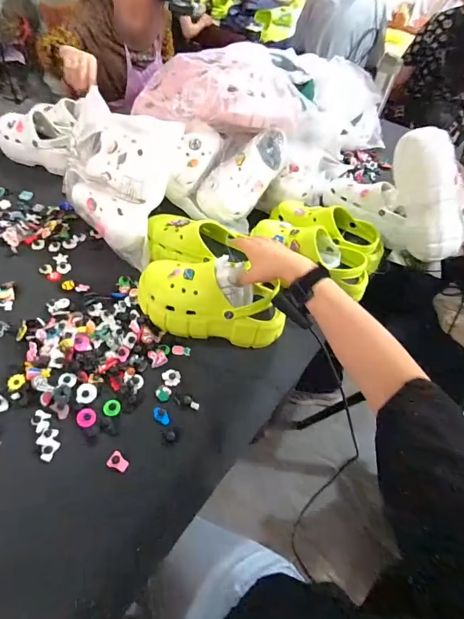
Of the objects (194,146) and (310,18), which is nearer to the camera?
(194,146)

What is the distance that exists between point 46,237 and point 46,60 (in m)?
0.656

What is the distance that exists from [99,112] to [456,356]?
1226mm

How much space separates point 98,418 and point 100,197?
405 mm

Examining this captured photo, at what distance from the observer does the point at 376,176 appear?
104.4cm

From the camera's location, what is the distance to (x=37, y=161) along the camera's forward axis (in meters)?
0.850

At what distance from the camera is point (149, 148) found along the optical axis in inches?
25.89

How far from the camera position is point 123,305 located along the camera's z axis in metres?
0.648

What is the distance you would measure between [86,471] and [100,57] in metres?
1.322

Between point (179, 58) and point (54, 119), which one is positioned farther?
point (54, 119)

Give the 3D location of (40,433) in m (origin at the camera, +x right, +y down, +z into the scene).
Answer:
(-0.273, 0.175, 0.494)

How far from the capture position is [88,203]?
662mm

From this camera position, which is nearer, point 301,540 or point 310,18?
point 301,540

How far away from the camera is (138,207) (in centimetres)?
65.7

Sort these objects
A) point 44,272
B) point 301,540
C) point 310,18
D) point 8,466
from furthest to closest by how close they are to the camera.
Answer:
point 310,18, point 301,540, point 44,272, point 8,466

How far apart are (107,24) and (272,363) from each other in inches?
50.09

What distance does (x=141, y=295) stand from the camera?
61.6 cm

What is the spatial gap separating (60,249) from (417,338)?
1250 millimetres

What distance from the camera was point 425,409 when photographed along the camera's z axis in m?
0.378

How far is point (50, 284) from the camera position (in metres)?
0.665

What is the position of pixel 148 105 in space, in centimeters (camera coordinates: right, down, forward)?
(-18.4, -45.0, 75.0)

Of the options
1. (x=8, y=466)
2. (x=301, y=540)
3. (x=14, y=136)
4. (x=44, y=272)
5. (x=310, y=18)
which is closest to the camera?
(x=8, y=466)

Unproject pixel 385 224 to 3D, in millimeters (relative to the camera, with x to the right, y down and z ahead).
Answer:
(358, -201, 828)
